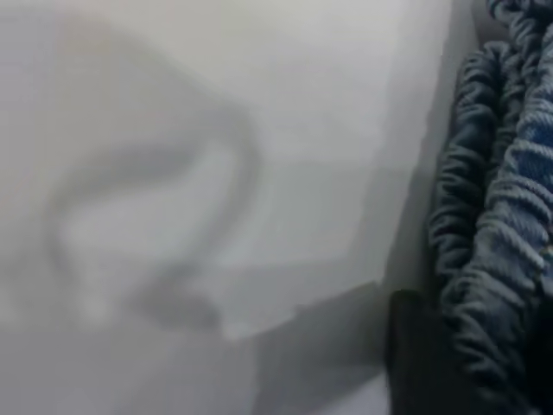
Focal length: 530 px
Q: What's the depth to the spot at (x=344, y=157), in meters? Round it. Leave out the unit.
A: 0.13
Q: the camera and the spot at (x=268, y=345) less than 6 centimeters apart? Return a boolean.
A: False
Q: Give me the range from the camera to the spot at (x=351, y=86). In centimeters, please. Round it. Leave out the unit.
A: 13
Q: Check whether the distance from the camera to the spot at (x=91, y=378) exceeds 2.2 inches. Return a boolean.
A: True
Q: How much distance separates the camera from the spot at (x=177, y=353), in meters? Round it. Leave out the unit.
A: 0.10
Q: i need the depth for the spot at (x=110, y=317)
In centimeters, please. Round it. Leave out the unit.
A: 9
